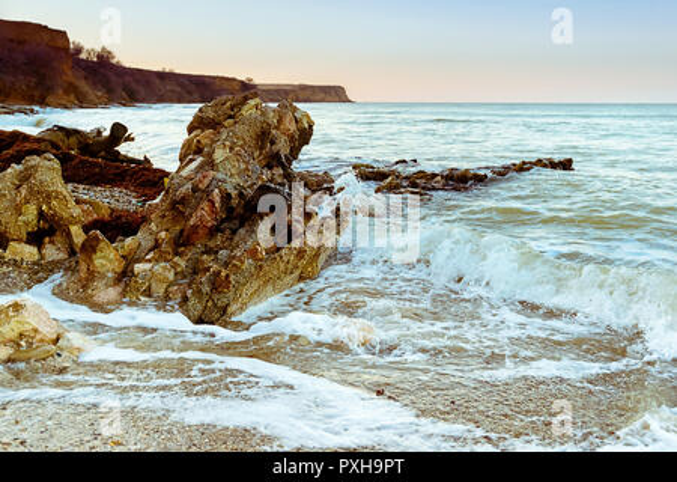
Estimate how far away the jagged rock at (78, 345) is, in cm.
406.2
